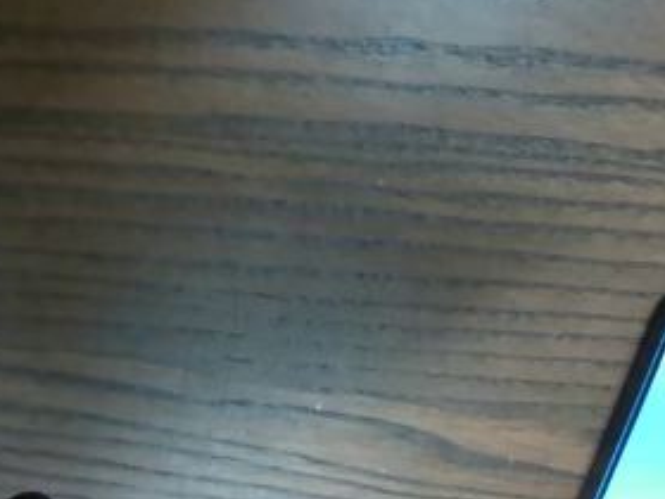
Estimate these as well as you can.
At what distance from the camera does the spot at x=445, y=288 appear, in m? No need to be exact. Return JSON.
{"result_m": 0.18}
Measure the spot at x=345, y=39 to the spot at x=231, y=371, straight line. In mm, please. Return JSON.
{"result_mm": 81}
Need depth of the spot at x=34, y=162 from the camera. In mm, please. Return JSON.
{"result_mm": 165}
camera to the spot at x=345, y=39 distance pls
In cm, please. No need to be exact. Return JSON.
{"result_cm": 16}
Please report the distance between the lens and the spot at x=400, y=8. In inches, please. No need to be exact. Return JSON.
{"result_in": 6}
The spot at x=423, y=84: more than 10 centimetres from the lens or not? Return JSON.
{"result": true}
